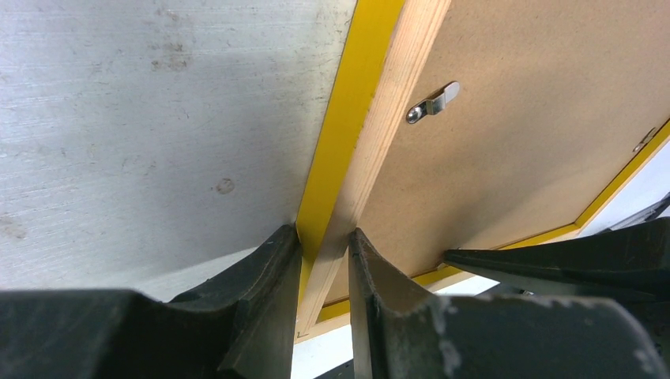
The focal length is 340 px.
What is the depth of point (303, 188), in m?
0.138
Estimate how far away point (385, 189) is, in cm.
15.0
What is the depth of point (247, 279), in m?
0.086
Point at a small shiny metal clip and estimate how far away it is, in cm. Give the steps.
Location: (433, 103)
Opposite edges: (407, 122), (460, 87)
Size in the image = √((460 − 407)² + (122 − 87)²) = 64 px
Actual size ≈ 2.5 cm
Distance = focal length × actual size / size in the image = 340 × 2.5 / 64 = 13.3 cm
